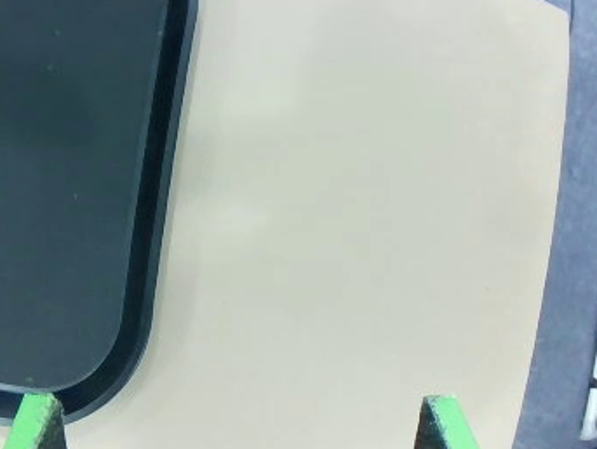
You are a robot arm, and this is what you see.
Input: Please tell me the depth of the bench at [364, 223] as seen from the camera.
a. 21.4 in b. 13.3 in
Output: b
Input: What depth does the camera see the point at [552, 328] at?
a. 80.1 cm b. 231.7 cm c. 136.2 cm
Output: c
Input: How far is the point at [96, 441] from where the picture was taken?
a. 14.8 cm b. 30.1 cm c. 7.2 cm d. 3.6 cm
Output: b
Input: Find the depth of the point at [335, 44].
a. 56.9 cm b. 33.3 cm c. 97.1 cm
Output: b
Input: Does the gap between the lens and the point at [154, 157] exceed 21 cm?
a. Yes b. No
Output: a
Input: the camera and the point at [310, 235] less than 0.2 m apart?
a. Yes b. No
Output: b
